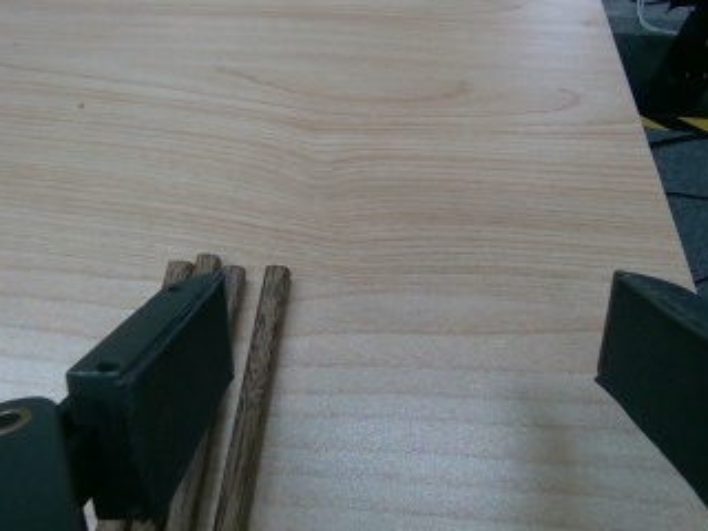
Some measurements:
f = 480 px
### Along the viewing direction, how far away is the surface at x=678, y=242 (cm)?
14.1 centimetres.

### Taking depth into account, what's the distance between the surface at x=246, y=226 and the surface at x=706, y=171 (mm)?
1154 millimetres.

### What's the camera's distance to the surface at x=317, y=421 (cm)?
11.5 centimetres.

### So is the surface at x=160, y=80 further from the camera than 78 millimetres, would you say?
Yes.

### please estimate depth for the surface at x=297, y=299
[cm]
13.3 centimetres.

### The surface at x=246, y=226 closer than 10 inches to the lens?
Yes.

